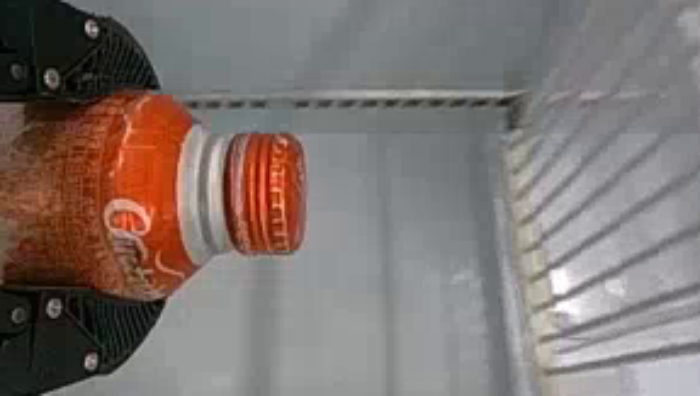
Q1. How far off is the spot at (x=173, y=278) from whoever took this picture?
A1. Around 15.1 centimetres.

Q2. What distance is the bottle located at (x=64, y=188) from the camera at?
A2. Around 13.5 centimetres.

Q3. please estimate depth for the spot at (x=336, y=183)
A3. Around 35.6 centimetres.

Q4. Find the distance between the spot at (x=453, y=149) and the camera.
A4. Around 36.5 centimetres.

